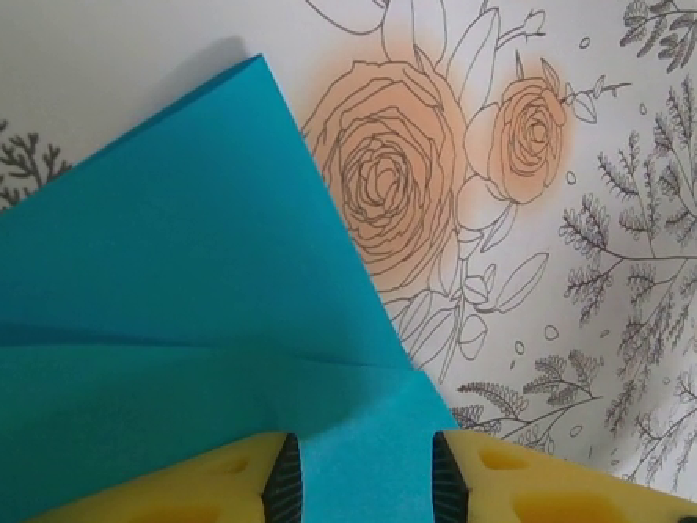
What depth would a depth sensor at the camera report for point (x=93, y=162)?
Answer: Roughly 68 mm.
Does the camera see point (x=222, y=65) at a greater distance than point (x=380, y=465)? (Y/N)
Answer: N
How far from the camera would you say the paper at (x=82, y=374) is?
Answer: I'd say 71 mm.
